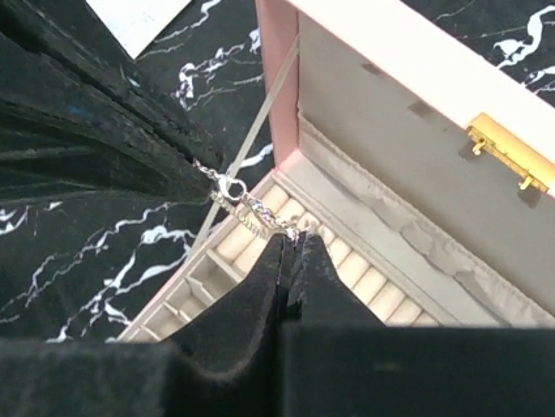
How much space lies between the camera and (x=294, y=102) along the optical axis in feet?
1.013

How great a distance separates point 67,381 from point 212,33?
479 millimetres

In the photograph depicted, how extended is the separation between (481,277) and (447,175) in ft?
0.246

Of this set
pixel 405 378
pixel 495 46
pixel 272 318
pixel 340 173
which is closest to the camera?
pixel 405 378

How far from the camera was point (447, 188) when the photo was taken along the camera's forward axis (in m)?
0.252

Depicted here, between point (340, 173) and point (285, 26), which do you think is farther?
point (340, 173)

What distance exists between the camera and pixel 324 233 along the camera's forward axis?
353mm

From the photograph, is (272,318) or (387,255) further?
(387,255)

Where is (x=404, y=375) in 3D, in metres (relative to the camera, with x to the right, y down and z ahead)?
(0.007, 0.010, 0.032)

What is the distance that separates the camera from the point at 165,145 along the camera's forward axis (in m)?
0.143

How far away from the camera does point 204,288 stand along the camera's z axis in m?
0.360

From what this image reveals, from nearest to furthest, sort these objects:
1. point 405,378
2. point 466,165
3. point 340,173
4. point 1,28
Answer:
point 405,378
point 1,28
point 466,165
point 340,173

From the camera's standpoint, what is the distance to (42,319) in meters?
0.455

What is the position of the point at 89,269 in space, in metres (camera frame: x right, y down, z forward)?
(-0.145, 0.047, 0.457)

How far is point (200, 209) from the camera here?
17.80 inches

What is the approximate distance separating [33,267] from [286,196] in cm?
22.7

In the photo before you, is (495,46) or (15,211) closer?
(495,46)

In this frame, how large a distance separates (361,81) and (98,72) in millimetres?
132

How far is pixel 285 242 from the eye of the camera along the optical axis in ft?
0.452

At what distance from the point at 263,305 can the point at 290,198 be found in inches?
10.82

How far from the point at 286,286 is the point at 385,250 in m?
0.244

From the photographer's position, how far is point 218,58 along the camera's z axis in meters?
0.477

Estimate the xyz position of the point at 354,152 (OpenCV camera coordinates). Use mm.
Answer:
(42, -31, 306)
